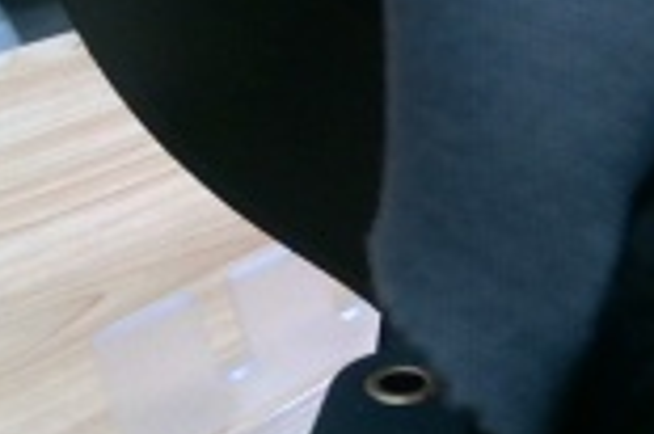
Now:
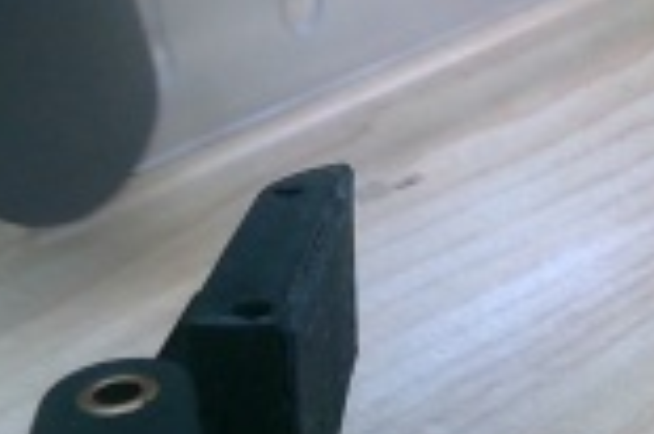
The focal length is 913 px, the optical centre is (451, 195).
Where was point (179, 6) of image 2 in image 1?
out of view
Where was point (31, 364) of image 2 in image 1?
out of view
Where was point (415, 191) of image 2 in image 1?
out of view
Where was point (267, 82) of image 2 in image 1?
out of view
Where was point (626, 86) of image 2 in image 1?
out of view
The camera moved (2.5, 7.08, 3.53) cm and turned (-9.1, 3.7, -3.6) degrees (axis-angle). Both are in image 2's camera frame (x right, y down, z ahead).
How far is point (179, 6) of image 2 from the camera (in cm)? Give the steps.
Match in image 1: out of view, so can't triangulate
Estimated depth ≈ 18.9 cm
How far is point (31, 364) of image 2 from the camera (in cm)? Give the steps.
Match in image 1: out of view, so can't triangulate
Estimated depth ≈ 18.4 cm
